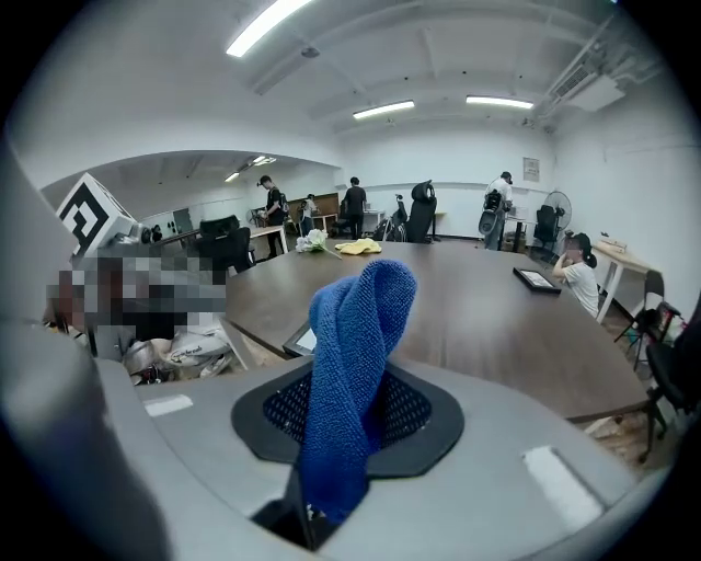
[INFO] Distance (the cloth seen at x=357, y=351, the spot at pixel x=434, y=206): 127 cm
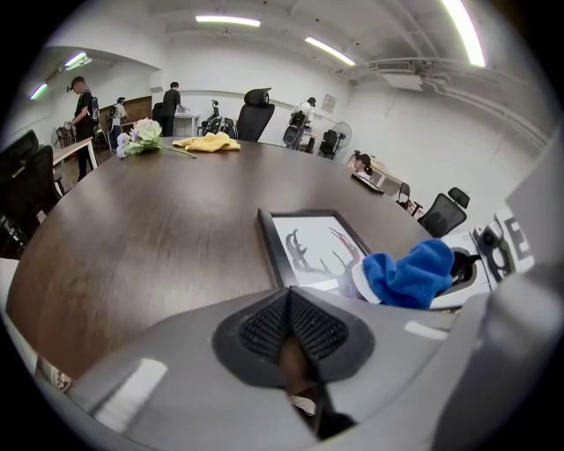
[INFO] Distance (the spot at pixel x=251, y=242, the spot at pixel x=283, y=225): 5 cm
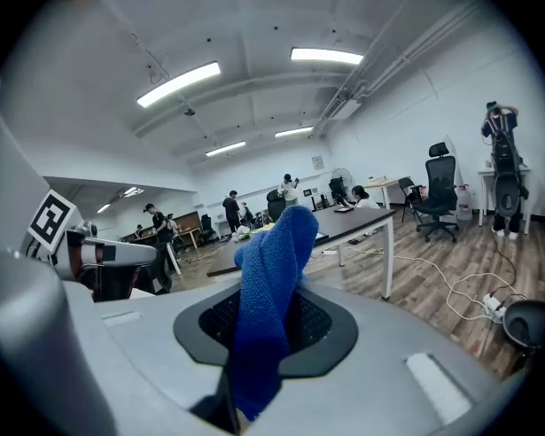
[INFO] Distance (the spot at pixel x=185, y=154, the cloth seen at x=275, y=267): 495 cm
